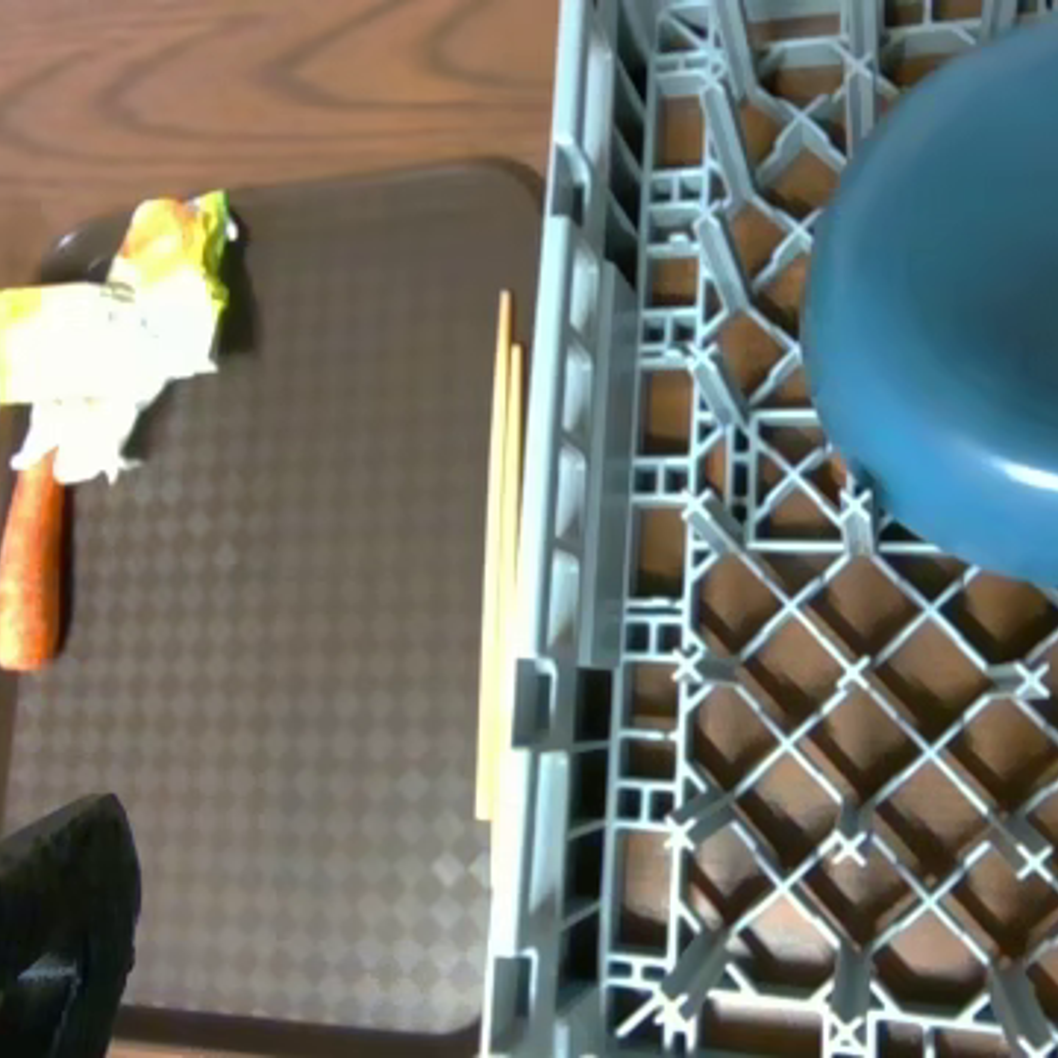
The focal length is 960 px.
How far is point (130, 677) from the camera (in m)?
0.469
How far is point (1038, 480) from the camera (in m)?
0.281
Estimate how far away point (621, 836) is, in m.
0.386
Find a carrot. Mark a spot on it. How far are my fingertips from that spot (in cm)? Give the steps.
Where the fingertips would meet: pixel (641, 874), depth ≈ 9.5 cm
Carrot: pixel (36, 518), depth ≈ 48.1 cm
Forward = object depth - fingertip depth = 48.1 - 9.5 = 38.6 cm
Right of the fingertips ≈ -30.8 cm
Down from the fingertips ≈ -3.8 cm
Distance = sqrt(forward^2 + right^2 + down^2) = sqrt(38.6^2 + (-30.8)^2 + (-3.8)^2) = 49.5 cm
